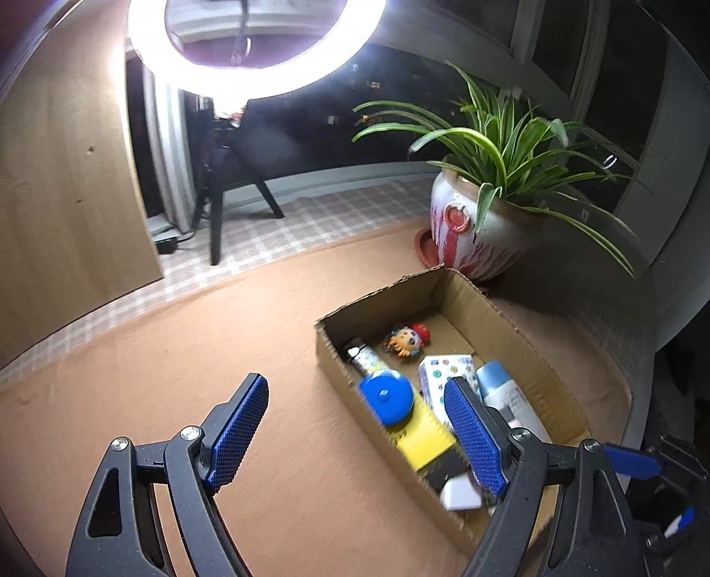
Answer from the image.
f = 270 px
distance camera point [412, 180]
=> around 23.9 inches
Which one is farther, camera-wise: point [339, 416] or point [122, 284]?
=> point [122, 284]
How far away does point [243, 326] sit from the point where this was shot?
=> around 11.1 inches
From where the camera stands, is point [284, 409] or point [252, 425] closer?
=> point [252, 425]
